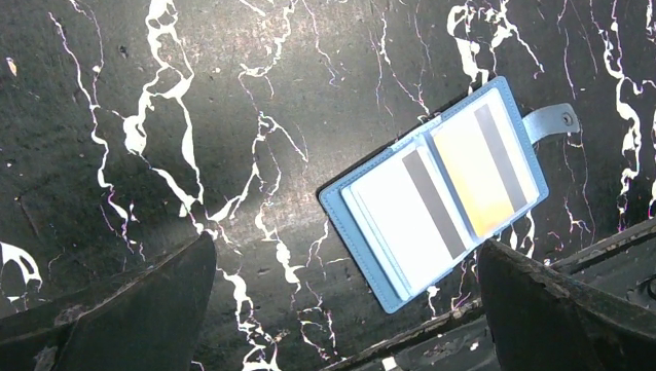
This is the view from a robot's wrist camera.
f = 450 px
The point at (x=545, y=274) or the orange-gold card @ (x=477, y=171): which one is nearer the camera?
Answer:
the point at (x=545, y=274)
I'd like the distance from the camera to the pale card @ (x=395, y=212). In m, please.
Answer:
0.291 metres
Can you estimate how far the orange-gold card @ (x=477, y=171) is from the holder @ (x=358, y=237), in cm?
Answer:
9.7 centimetres
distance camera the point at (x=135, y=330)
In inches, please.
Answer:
3.8 inches
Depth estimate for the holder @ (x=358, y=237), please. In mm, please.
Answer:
291 millimetres
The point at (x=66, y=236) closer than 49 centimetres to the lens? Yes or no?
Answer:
yes
